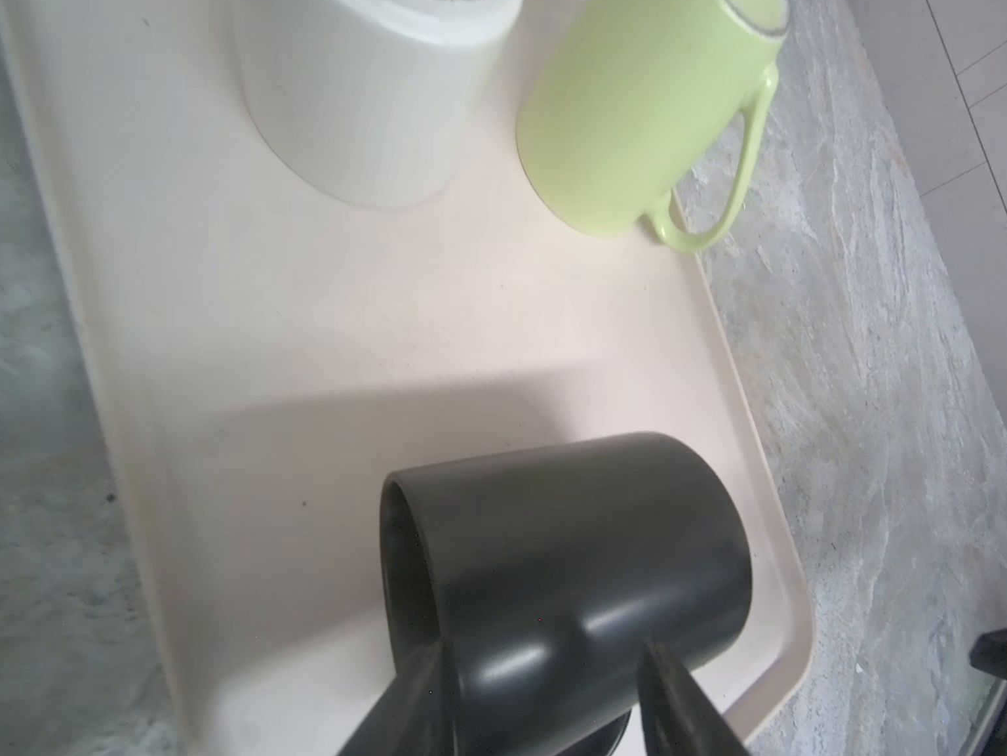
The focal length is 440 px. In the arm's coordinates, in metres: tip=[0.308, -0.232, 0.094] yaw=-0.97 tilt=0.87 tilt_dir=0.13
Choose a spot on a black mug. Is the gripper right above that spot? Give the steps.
Black mug: pixel (558, 555)
Where the gripper would land: (529, 660)
Offset right in the image ≈ 0.009 m
Offset up in the image ≈ 0.020 m
Image right, in the arm's axes = (cos(yaw), sin(yaw)) = (cos(-0.97), sin(-0.97)) = (0.565, -0.825)
Image up, in the arm's axes = (-sin(yaw), cos(yaw)) = (0.825, 0.565)
Move = offset right × image right + offset up × image up = 0.009 × (0.565, -0.825) + 0.020 × (0.825, 0.565) = (0.022, 0.004) m
Goal = tip + move = (0.308, -0.232) + (0.022, 0.004) = (0.330, -0.228) m
Length of the move = √(0.022² + 0.004²) = 0.022 m
Lined up (within 0.02 m)? 0.022 ≥ 0.02, so no
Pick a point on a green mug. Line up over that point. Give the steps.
Green mug: pixel (663, 60)
Where the gripper would land: (529, 660)
Offset right in the image ≈ 0.050 m
Offset up in the image ≈ 0.185 m
Image right, in the arm's axes = (cos(yaw), sin(yaw)) = (cos(-0.97), sin(-0.97)) = (0.565, -0.825)
Image up, in the arm's axes = (-sin(yaw), cos(yaw)) = (0.825, 0.565)
Move = offset right × image right + offset up × image up = 0.050 × (0.565, -0.825) + 0.185 × (0.825, 0.565) = (0.181, 0.063) m
Goal = tip + move = (0.308, -0.232) + (0.181, 0.063) = (0.489, -0.169) m
Length of the move = √(0.181² + 0.063²) = 0.192 m
Lined up before moving (within 0.02 m)? 0.192 ≥ 0.02, so no
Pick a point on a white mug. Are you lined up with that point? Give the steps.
White mug: pixel (366, 68)
Where the gripper would land: (529, 660)
Offset right in the image ≈ -0.047 m
Offset up in the image ≈ 0.147 m
Image right, in the arm's axes = (cos(yaw), sin(yaw)) = (cos(-0.97), sin(-0.97)) = (0.565, -0.825)
Image up, in the arm's axes = (-sin(yaw), cos(yaw)) = (0.825, 0.565)
Move = offset right × image right + offset up × image up = -0.047 × (0.565, -0.825) + 0.147 × (0.825, 0.565) = (0.095, 0.122) m
Goal = tip + move = (0.308, -0.232) + (0.095, 0.122) = (0.403, -0.110) m
Length of the move = √(0.095² + 0.122²) = 0.155 m
Lined up (within 0.02 m)? 0.155 ≥ 0.02, so no
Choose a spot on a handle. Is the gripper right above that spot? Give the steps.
Handle: pixel (685, 241)
Where the gripper would land: (529, 660)
Offset right in the image ≈ 0.124 m
Offset up in the image ≈ 0.177 m
Image right, in the arm's axes = (cos(yaw), sin(yaw)) = (cos(-0.97), sin(-0.97)) = (0.565, -0.825)
Image up, in the arm's axes = (-sin(yaw), cos(yaw)) = (0.825, 0.565)
Move = offset right × image right + offset up × image up = 0.124 × (0.565, -0.825) + 0.177 × (0.825, 0.565) = (0.216, -0.002) m
Goal = tip + move = (0.308, -0.232) + (0.216, -0.002) = (0.524, -0.234) m
Length of the move = √(0.216² + (-0.002)²) = 0.216 m
Lined up (within 0.02 m)? 0.216 ≥ 0.02, so no
